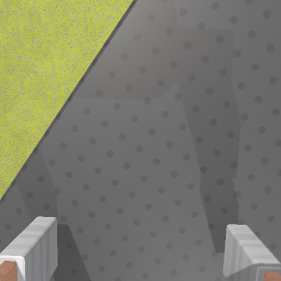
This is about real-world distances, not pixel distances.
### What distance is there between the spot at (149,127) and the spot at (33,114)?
91.0 cm

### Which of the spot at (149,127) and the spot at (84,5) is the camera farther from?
the spot at (84,5)

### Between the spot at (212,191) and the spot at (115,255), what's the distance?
5.3 cm

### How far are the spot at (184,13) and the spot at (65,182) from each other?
8.8 cm

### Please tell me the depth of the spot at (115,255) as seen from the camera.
13.7 cm

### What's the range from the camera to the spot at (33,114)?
97.1 cm

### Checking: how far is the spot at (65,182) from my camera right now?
13.5 cm

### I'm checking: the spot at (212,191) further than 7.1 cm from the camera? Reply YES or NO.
YES

